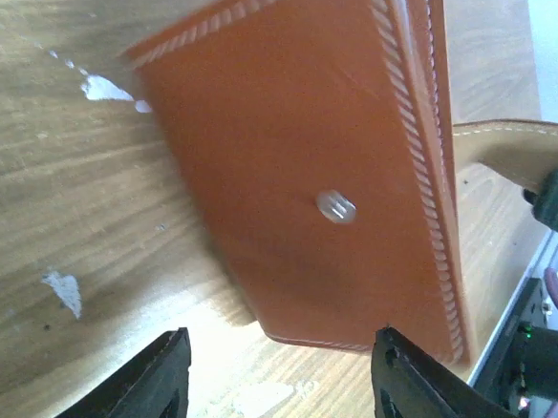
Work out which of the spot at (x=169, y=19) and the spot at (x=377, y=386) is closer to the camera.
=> spot at (x=377, y=386)
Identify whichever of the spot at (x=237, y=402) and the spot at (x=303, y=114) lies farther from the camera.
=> spot at (x=237, y=402)
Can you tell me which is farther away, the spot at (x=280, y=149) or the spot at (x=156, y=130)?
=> spot at (x=156, y=130)
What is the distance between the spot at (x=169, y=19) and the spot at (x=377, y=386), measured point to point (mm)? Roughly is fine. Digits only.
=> 129
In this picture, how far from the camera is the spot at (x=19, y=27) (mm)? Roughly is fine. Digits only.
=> 97
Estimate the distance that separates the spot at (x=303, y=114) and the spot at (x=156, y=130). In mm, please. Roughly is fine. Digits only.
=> 58
